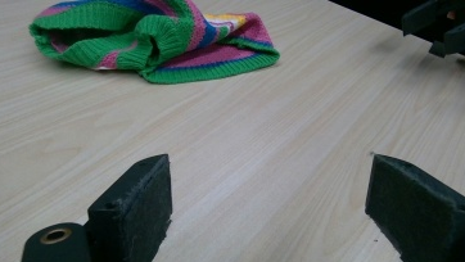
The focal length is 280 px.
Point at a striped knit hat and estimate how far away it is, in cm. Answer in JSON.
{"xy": [152, 36], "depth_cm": 23.8}
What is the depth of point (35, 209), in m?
0.160
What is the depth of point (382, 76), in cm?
31.8
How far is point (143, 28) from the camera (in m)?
0.238
